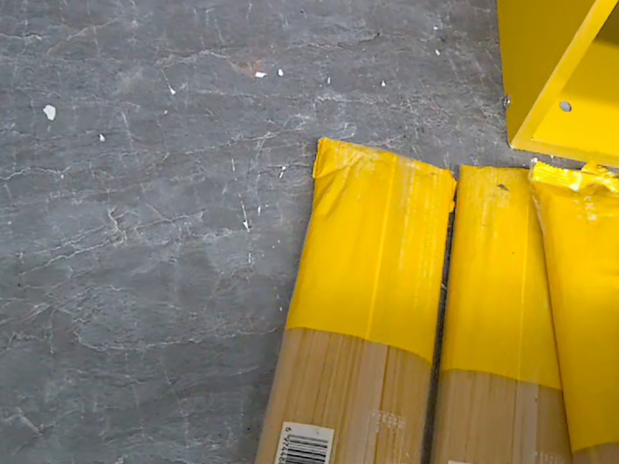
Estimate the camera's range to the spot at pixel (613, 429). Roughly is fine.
27 cm.

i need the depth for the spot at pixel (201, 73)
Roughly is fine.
41 cm.

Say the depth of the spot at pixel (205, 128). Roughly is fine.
39 cm.

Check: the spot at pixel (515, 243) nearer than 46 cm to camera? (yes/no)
Yes.

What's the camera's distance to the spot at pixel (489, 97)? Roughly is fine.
43 cm.

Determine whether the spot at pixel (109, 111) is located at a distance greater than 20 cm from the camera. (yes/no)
Yes.

